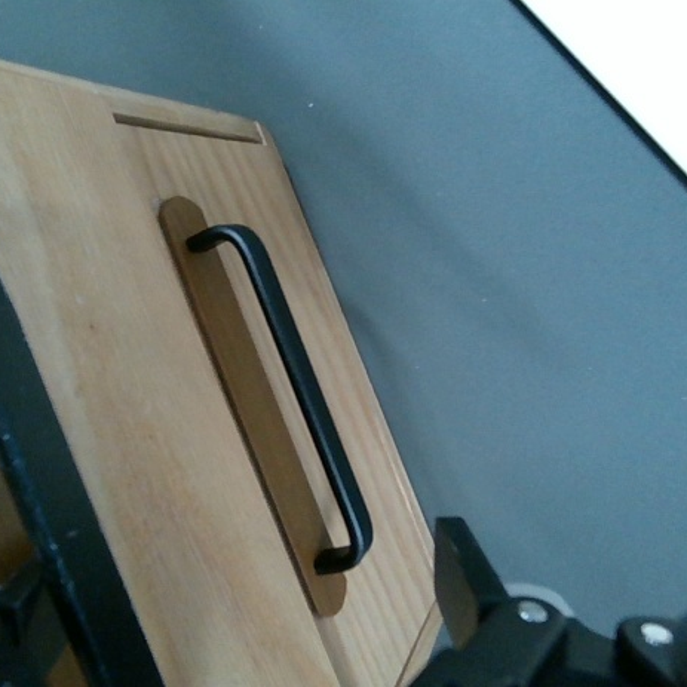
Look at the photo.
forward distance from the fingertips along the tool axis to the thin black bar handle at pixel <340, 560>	96 mm
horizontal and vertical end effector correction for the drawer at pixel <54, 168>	Left by 78 mm; up by 105 mm
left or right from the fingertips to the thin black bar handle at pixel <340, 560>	Right
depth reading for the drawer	206 mm
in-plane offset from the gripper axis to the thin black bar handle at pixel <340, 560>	Right by 29 mm; down by 63 mm
